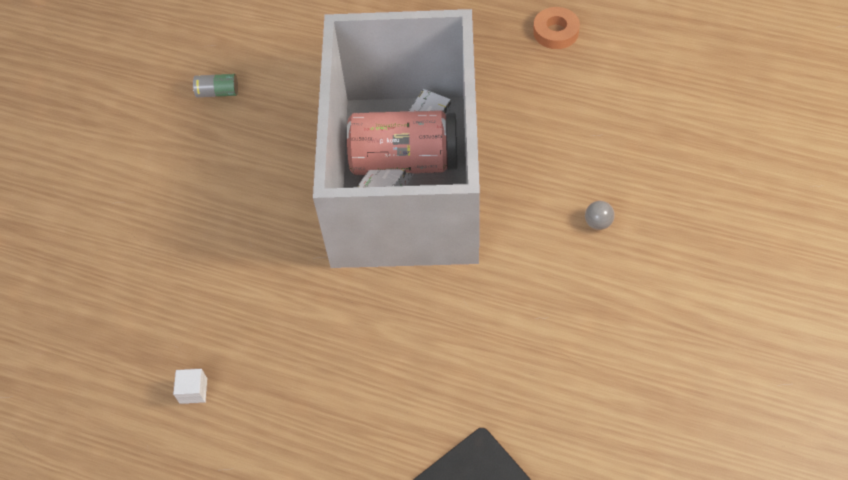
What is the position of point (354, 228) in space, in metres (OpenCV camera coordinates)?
(-0.088, -0.015, 1.240)

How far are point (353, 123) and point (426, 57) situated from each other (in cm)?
15.1

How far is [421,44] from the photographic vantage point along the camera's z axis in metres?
1.37

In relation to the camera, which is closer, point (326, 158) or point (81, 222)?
point (326, 158)

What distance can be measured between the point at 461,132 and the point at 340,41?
21.9 centimetres

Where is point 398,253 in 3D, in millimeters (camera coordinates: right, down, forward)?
(-34, 18, 1294)

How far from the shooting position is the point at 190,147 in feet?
4.73

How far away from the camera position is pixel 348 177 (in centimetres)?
139.9

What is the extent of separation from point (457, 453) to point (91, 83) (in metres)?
0.82

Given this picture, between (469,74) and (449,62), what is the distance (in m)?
0.14

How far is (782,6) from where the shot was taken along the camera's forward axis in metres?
1.54

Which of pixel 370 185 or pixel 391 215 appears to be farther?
pixel 370 185

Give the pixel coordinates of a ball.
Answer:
[599,215]

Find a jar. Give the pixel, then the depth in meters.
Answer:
(402, 141), 1.329 meters

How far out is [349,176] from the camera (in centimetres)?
139.9

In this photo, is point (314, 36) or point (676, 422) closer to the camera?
point (676, 422)

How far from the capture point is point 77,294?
4.337ft

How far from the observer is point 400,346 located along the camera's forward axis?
1.26m

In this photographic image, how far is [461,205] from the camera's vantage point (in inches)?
47.12
